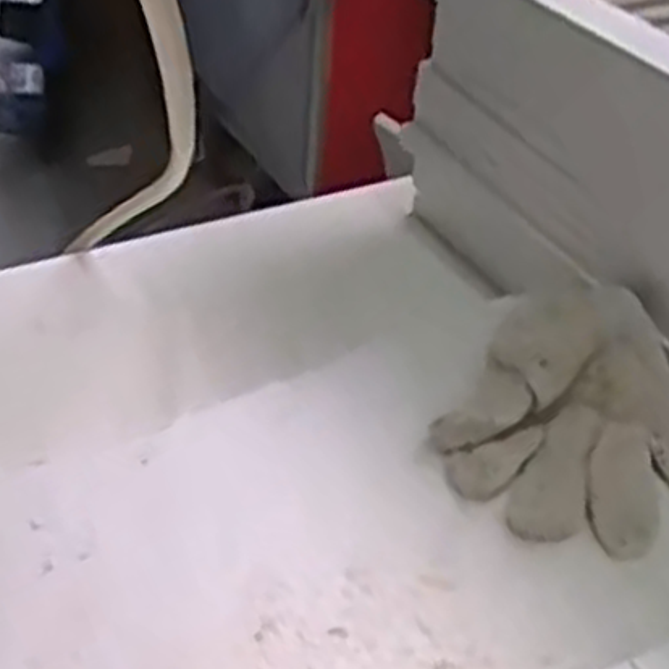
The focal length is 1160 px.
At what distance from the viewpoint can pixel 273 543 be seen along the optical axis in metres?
0.465

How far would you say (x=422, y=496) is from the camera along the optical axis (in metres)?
0.496

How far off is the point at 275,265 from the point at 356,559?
269 millimetres

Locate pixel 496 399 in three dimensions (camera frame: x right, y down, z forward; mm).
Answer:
(72, 30, 522)

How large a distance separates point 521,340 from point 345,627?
0.166 metres

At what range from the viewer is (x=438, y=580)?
0.460m

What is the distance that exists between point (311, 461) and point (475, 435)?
0.073m

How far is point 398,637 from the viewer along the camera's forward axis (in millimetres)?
437

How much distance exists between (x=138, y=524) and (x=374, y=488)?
0.103m

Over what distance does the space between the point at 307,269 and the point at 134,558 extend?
289mm

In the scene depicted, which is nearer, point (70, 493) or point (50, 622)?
point (50, 622)

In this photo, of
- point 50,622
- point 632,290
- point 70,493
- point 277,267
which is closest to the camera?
point 50,622

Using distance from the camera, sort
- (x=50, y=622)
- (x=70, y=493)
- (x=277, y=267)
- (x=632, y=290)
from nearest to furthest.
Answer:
(x=50, y=622), (x=70, y=493), (x=632, y=290), (x=277, y=267)

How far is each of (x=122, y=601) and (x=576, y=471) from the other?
0.656 ft

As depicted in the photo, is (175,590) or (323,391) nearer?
(175,590)

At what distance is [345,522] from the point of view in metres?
0.482

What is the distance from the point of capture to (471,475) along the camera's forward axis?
499 millimetres

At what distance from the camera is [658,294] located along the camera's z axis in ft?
1.759

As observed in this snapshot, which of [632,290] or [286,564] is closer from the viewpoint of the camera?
[286,564]

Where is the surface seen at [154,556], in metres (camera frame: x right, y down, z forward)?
(-0.071, 0.088, 0.453)

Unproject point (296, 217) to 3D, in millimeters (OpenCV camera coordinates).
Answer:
(-23, -70, 711)

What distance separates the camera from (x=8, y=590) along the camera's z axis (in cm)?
44.5

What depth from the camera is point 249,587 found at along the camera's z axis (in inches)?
17.55
